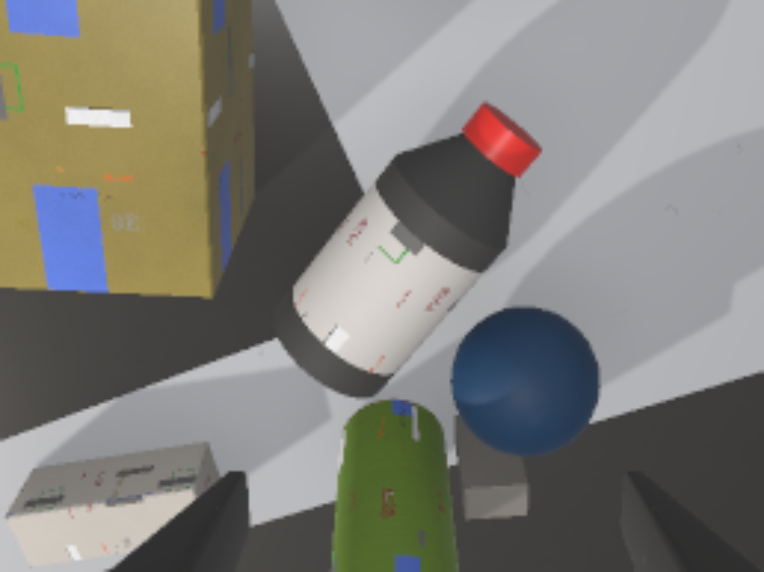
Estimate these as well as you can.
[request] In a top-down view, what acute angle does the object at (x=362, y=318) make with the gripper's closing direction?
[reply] 52 deg
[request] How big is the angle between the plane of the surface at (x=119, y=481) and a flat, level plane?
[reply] 90 deg
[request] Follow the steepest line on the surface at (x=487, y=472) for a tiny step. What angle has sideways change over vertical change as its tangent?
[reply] 1 deg
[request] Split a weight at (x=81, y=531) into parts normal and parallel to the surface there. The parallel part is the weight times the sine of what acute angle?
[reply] 0 deg
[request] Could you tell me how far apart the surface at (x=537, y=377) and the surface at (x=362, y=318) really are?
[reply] 76 millimetres
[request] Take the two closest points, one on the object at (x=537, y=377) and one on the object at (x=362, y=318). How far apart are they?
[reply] 17 millimetres
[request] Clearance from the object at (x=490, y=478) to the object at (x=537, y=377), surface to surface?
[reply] 9 millimetres
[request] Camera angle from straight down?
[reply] 28 deg
